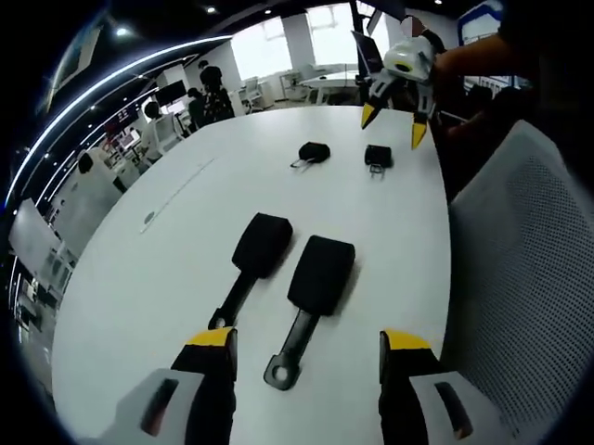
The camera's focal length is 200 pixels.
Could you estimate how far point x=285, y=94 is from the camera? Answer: 140.1 inches
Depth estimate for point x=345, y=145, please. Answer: 15.0 inches
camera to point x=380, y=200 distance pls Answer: 10.3 inches
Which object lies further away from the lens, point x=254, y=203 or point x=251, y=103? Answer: Point x=251, y=103
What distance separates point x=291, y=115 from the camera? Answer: 23.7 inches
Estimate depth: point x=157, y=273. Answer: 9.9 inches
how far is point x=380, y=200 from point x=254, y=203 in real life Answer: 7.6 inches
